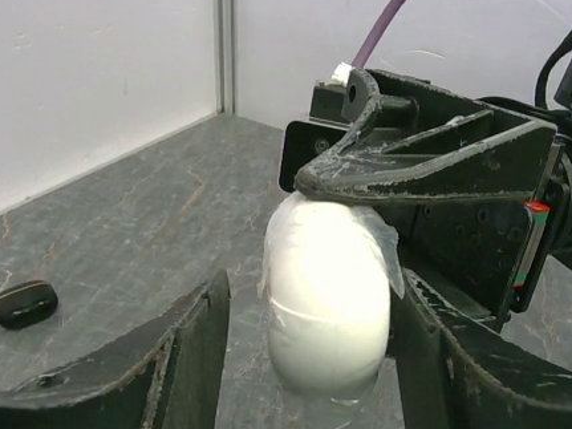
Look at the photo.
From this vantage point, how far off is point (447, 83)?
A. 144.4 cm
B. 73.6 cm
B
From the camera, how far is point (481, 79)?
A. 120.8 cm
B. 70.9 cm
B
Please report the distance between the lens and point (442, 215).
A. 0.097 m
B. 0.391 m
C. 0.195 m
C
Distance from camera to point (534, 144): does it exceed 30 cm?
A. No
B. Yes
A
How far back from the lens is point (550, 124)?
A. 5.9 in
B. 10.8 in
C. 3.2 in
A
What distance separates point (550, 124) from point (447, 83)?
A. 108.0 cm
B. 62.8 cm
B
